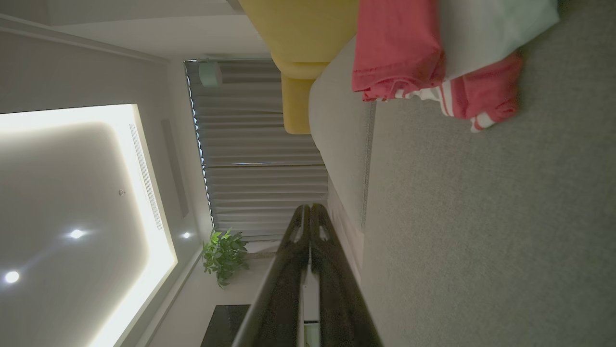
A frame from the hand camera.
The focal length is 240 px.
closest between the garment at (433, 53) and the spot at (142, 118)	garment at (433, 53)
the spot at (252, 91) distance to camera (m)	3.3
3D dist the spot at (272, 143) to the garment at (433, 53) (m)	3.5
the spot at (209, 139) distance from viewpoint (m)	3.4
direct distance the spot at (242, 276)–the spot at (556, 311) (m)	3.5
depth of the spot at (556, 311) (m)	0.1
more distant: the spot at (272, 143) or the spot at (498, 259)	spot at (272, 143)
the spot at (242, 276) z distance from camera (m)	3.3
